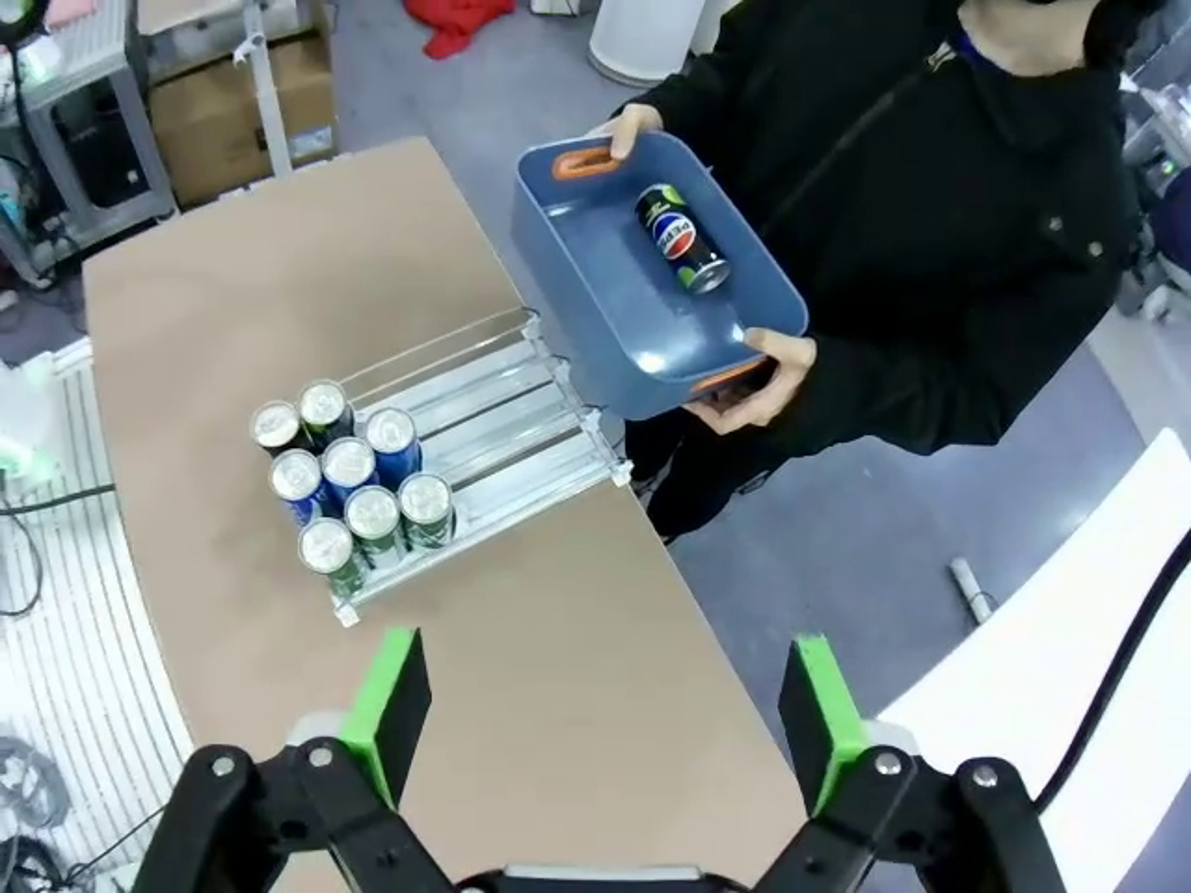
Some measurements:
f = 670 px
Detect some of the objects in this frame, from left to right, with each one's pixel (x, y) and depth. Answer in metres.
1. cardboard box: [207, 127]; 1.613 m
2. black soda can: [276, 426]; 0.631 m
3. blue soda can: [296, 479]; 0.599 m
4. black soda can: [326, 413]; 0.648 m
5. blue soda can: [348, 466]; 0.615 m
6. blue soda can: [389, 432]; 0.637 m
7. clear acrylic rack: [497, 415]; 0.814 m
8. white trash can: [631, 41]; 2.208 m
9. black soda can: [672, 226]; 0.636 m

